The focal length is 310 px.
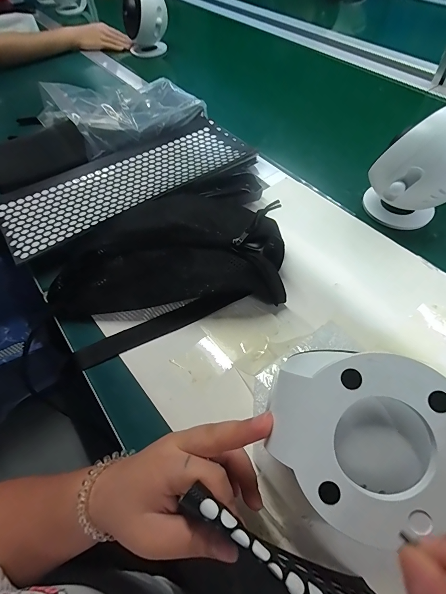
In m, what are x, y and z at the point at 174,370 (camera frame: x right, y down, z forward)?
(-0.049, 0.076, 0.317)

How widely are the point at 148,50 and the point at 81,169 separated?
480 mm

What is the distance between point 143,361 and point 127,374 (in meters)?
0.021

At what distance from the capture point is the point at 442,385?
0.157 m

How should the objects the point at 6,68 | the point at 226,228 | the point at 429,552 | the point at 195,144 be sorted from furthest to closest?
1. the point at 6,68
2. the point at 195,144
3. the point at 226,228
4. the point at 429,552

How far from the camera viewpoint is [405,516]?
5.96 inches

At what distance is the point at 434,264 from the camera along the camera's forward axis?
1.259 feet

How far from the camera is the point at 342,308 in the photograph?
35.1cm

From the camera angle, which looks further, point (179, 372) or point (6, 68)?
point (6, 68)

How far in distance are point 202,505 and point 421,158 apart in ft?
1.262

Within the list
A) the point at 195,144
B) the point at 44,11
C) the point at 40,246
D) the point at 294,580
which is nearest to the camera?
the point at 294,580

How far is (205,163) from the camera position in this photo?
471mm

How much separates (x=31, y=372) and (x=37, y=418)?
0.480 ft

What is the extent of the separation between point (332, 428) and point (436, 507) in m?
0.058

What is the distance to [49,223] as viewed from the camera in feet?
1.359

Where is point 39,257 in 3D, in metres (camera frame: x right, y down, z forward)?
(-0.226, -0.049, 0.382)

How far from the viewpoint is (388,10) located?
71.31 inches

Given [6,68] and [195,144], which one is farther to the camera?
[6,68]

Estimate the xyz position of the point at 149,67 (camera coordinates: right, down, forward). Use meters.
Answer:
(-0.180, -0.564, 0.760)

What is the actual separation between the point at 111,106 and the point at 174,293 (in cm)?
35.6

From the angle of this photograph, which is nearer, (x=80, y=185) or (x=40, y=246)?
(x=40, y=246)

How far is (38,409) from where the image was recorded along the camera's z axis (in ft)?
3.001

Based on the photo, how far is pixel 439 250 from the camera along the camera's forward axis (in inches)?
15.59
